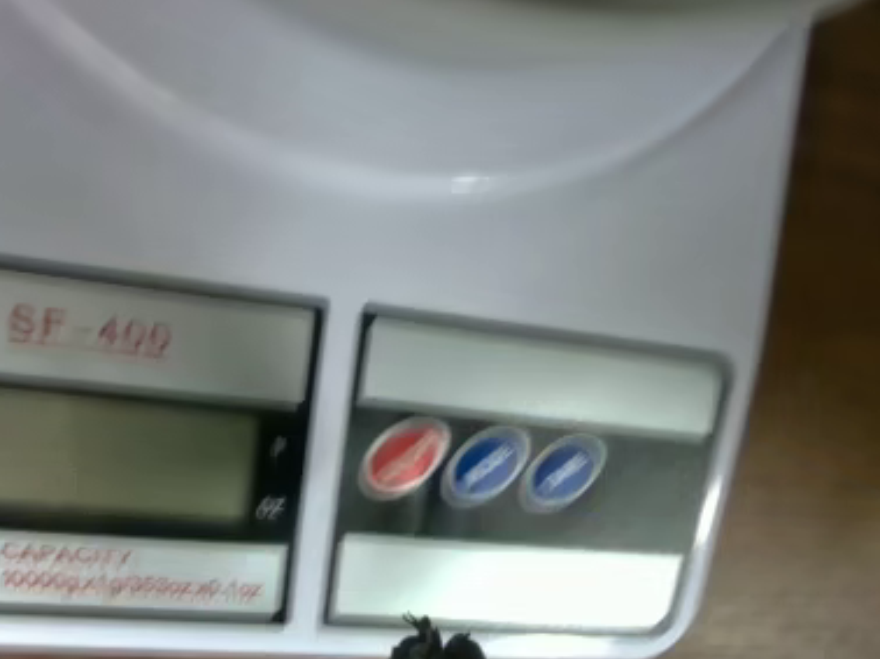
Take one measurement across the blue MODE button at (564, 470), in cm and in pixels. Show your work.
Real size: about 1.8 cm
Endpoints: (527, 508), (598, 438)
Size in the image = sqrt((598 - 527)^2 + (508 - 438)^2) = 100 px
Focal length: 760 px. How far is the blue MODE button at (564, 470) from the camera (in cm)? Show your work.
Depth = focal length * real size / size in the image = 760 * 1.8 / 100 = 13.7 cm
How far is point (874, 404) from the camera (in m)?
0.173
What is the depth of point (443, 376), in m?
0.127
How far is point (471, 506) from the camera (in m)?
0.133
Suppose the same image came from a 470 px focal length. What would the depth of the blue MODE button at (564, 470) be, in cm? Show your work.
Depth = focal length * real size / size in the image = 470 * 1.8 / 100 = 8.5 cm
